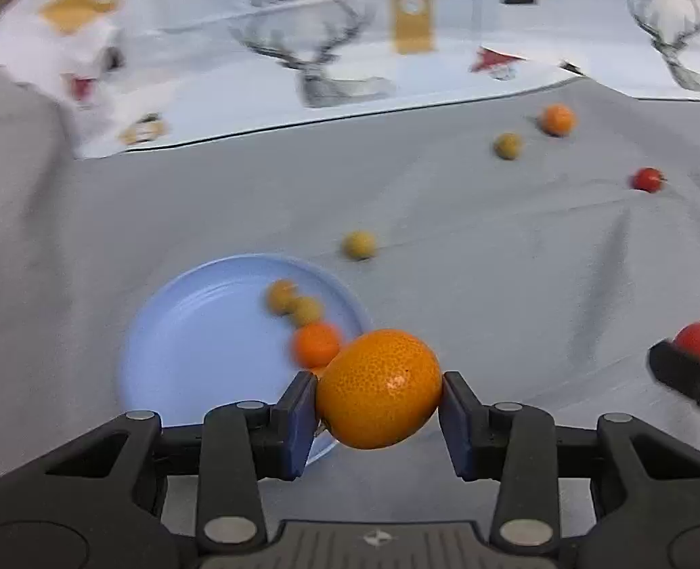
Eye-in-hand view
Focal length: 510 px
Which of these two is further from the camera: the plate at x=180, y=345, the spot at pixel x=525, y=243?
The spot at pixel x=525, y=243
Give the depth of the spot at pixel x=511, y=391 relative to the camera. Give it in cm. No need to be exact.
About 37 centimeters
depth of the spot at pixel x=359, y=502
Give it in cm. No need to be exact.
About 32 centimeters
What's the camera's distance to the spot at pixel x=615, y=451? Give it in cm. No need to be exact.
About 8 centimeters
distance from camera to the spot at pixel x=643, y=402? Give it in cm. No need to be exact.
About 34 centimeters
